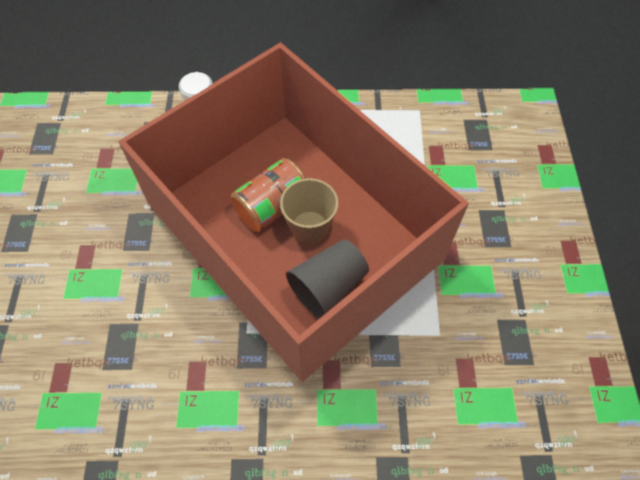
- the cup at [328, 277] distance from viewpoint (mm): 819
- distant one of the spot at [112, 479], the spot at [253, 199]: spot at [253, 199]
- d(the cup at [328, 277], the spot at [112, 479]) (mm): 394
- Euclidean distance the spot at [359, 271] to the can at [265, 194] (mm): 191
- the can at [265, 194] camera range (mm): 899
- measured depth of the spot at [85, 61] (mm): 2285
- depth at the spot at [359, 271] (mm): 845
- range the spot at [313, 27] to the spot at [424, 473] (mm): 1998
